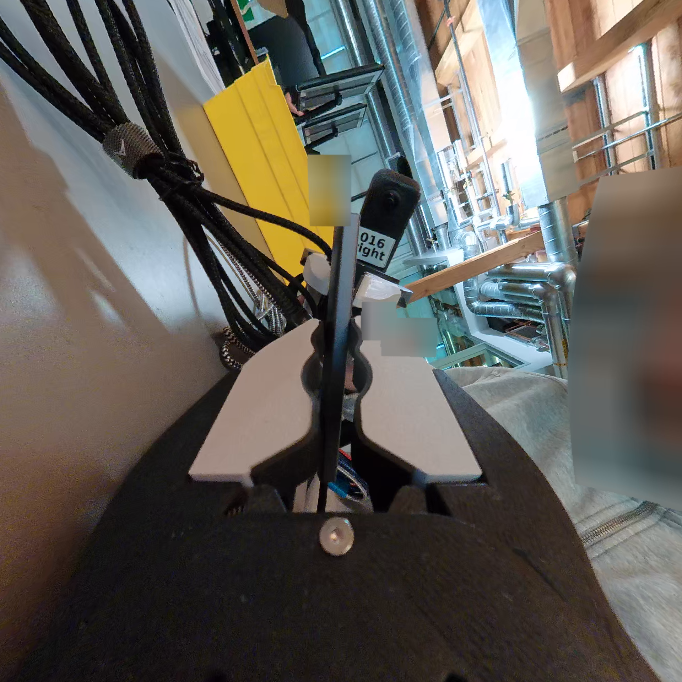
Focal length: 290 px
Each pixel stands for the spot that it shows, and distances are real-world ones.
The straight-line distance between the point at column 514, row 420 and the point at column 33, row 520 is 40.6 cm.
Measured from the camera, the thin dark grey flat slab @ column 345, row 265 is 12.2 cm away.
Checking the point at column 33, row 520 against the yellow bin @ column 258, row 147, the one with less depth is the point at column 33, row 520.
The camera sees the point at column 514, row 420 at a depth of 35.1 cm.
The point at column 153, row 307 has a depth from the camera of 12.7 cm.
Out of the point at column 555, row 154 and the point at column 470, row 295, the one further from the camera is the point at column 470, row 295.
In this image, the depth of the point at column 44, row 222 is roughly 9.3 cm.
